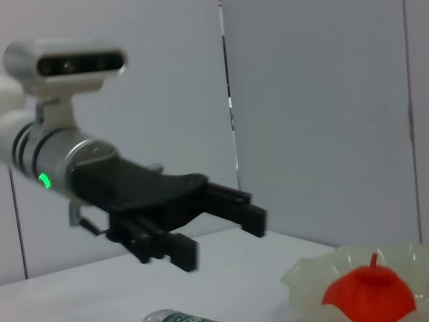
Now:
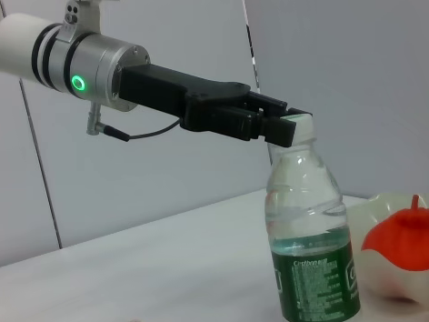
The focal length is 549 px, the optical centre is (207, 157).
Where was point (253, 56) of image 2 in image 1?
[229, 97]
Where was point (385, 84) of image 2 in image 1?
[353, 140]
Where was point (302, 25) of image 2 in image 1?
[278, 76]
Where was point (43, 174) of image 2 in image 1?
[15, 203]
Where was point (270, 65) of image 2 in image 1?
[245, 110]
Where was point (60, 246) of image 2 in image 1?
[26, 276]
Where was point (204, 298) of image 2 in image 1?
out of view
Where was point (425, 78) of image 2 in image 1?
[389, 138]
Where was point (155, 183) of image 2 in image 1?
hidden
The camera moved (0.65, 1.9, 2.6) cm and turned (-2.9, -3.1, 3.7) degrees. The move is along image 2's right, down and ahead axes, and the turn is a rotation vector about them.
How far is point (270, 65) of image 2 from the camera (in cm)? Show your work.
In image 1: (245, 110)
Lens distortion: small
Corrected for the turn = (245, 110) rotated by (2.9, 3.1, -3.7) degrees = (271, 78)
Shift in y = 78 - 65 = 13 px
Pixels from centre = 78 - 157 = -79 px
Depth = (focal length * move down - pixels from centre * move ahead) / shift = (549 * 1.9 - (-79) * 2.6) / 13 = (1043.1 - (-205.4)) / 13 = 1248.5 / 13 = 96.0 cm
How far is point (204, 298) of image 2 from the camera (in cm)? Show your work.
In image 1: out of view, so can't triangulate
Depth ≈ 55.9 cm
